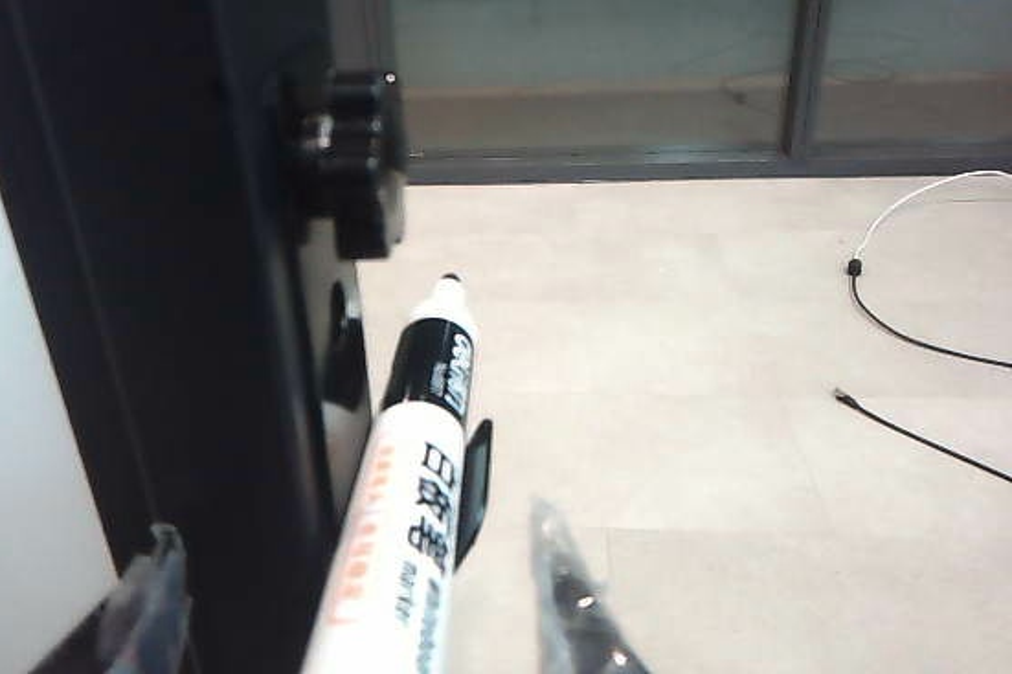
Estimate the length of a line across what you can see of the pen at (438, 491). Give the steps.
Real span: about 1.9 cm
Edges: (361, 469), (486, 505)
Span in pixels = sqrt((486 - 361)^2 + (505 - 469)^2) = 130 px
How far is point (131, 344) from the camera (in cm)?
9.2
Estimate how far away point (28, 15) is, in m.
0.08
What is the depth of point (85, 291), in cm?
9.2
